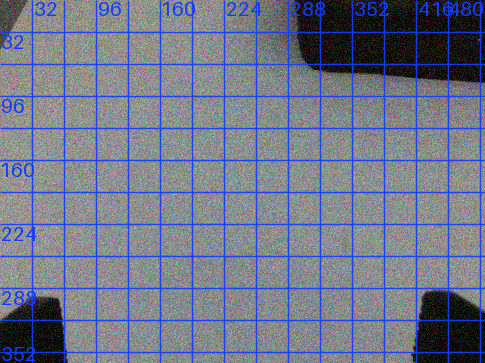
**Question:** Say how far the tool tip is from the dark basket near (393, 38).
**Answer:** 0.402 metres

